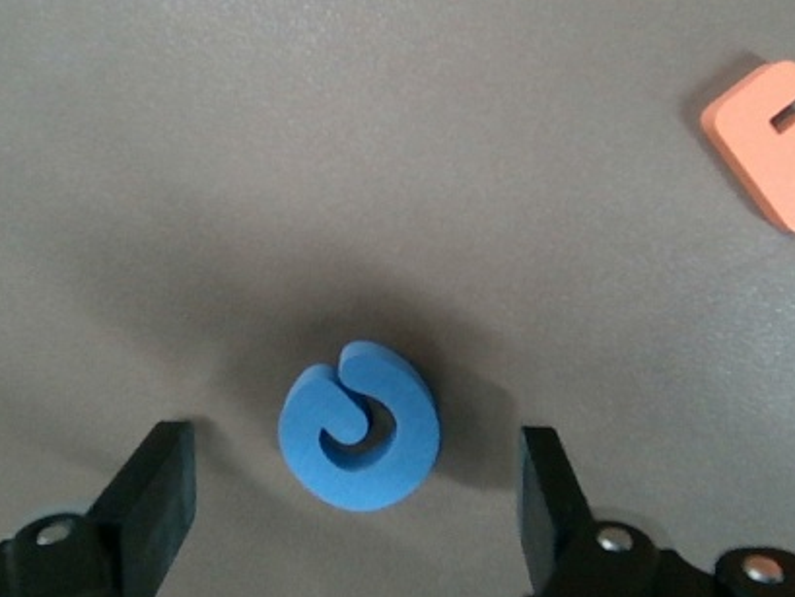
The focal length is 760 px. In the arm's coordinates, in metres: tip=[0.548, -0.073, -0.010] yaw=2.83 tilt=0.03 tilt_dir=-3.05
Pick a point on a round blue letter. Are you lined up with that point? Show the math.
Round blue letter: at (358, 428)
Where the gripper would land: (355, 478)
Error right in the picture ≈ 0.001 m
Error up in the picture ≈ 0.016 m
Picture right, in the arm's axes = (cos(yaw), sin(yaw)) = (cos(2.83), sin(2.83)) = (-0.952, 0.307)
Picture up, in the arm's axes = (-sin(yaw), cos(yaw)) = (-0.307, -0.952)
Move = error right × picture right + error up × picture up = 0.001 × (-0.952, 0.307) + 0.016 × (-0.307, -0.952) = (-0.006, -0.015) m
Goal = tip + move = (0.548, -0.073) + (-0.006, -0.015) = (0.542, -0.088) m
Length of the move = √((-0.006)² + (-0.015)²) = 0.016 m
Lined up (within 0.02 m)? 0.016 < 0.02, so yes
